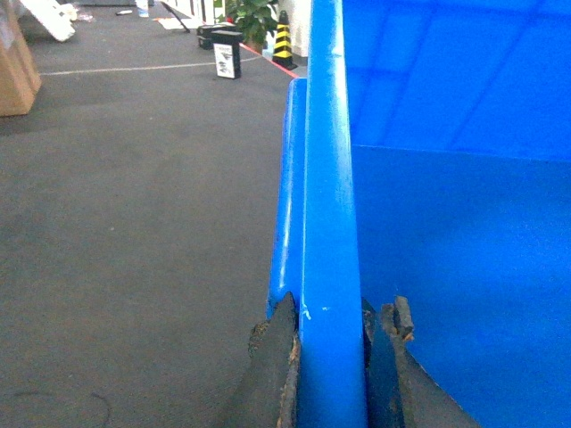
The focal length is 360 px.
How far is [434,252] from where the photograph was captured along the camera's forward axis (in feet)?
0.913

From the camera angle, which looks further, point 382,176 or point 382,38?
point 382,176

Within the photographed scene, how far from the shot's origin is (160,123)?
89.3 cm

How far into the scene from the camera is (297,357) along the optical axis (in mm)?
75

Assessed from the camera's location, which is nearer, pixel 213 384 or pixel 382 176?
pixel 382 176

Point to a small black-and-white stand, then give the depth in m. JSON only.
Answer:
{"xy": [227, 58], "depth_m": 1.179}

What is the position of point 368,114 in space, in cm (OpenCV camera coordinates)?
(5.6, -8.3, 27.9)

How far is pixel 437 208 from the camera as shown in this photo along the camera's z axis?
0.292m

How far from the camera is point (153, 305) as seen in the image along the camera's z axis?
1.421 feet

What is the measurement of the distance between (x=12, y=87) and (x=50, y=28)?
0.861 metres

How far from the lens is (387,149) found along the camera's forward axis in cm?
30.3

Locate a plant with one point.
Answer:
(254, 16)

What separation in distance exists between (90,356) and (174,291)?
0.371ft

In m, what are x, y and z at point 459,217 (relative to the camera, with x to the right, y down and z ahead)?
(0.134, -0.004, 0.293)

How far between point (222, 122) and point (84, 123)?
1.093 ft

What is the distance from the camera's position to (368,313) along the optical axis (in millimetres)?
88

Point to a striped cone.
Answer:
(284, 40)

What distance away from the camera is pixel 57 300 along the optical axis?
43.3 cm

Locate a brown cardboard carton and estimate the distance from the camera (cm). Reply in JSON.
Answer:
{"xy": [16, 67], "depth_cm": 87.0}

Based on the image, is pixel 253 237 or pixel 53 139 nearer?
pixel 253 237

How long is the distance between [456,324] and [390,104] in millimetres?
167
